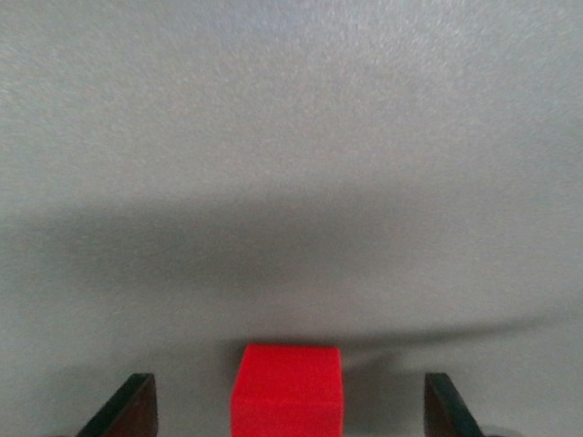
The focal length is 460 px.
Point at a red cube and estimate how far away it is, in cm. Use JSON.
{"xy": [288, 435], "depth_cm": 13.4}
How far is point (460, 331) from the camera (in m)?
0.17
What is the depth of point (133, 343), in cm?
16.8
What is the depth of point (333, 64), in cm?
14.9
